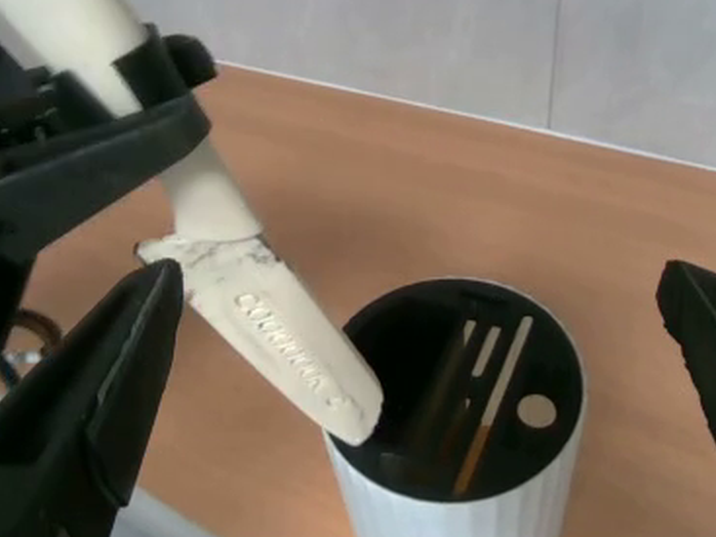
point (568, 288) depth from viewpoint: 25.2 inches
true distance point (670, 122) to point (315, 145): 16.9 inches
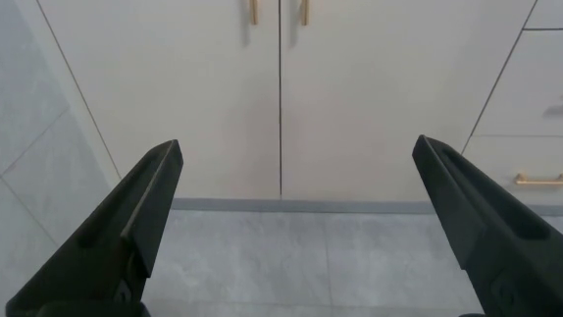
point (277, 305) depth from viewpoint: 30.0 inches
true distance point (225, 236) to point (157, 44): 21.2 inches
